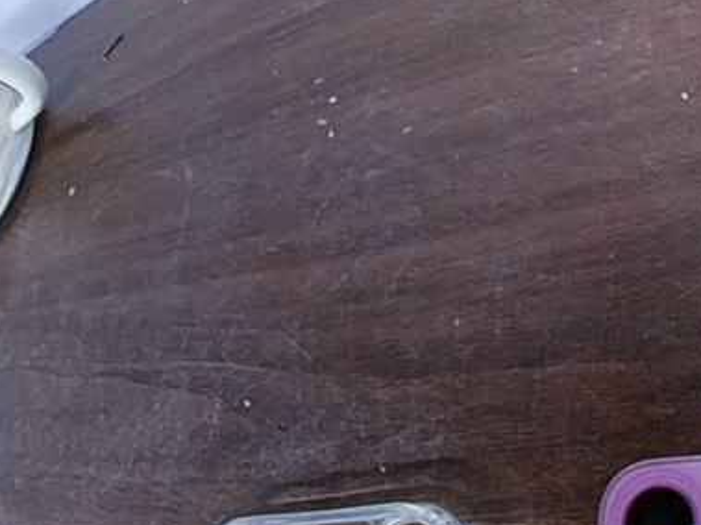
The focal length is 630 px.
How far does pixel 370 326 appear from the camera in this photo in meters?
0.17

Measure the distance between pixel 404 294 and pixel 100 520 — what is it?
0.14 m

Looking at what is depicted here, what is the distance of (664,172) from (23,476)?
0.861 ft

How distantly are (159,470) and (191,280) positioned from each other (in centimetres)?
6.6

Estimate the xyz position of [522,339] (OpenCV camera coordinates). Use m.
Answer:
(0.041, 0.018, 0.146)

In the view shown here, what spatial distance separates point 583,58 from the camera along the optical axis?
16.1 centimetres

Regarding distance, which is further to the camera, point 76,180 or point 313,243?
point 76,180

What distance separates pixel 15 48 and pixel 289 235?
344mm

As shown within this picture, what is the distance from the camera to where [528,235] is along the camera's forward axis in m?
0.15

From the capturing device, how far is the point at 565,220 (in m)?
0.15

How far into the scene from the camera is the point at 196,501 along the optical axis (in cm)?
18.1

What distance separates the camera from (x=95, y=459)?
0.693 ft

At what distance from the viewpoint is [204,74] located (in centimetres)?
24.6

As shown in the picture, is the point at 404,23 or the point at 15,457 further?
the point at 15,457

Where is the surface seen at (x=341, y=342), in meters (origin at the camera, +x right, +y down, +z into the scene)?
(-0.003, 0.022, 0.172)

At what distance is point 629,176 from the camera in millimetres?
144

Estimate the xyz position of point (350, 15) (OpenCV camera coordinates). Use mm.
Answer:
(0, -88, 213)

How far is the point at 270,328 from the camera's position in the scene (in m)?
0.19

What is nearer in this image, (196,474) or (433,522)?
(433,522)

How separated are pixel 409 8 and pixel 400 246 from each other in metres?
0.09

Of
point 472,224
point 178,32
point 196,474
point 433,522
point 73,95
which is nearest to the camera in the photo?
point 433,522

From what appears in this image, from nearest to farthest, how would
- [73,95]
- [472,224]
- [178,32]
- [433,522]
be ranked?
[433,522], [472,224], [178,32], [73,95]

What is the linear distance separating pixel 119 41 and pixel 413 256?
0.22 m
